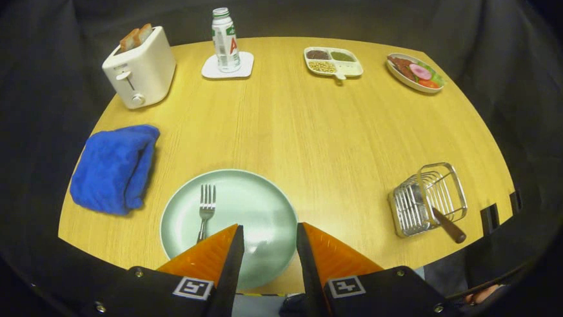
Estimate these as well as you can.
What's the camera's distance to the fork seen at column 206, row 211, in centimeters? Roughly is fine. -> ~27 cm
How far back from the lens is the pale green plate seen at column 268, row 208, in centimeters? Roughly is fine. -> ~28 cm
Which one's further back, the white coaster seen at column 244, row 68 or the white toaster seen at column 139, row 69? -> the white coaster
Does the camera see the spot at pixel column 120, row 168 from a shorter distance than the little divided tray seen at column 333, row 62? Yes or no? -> yes
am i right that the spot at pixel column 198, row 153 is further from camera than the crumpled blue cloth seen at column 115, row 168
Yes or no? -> yes
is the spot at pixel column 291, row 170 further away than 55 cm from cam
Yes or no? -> no
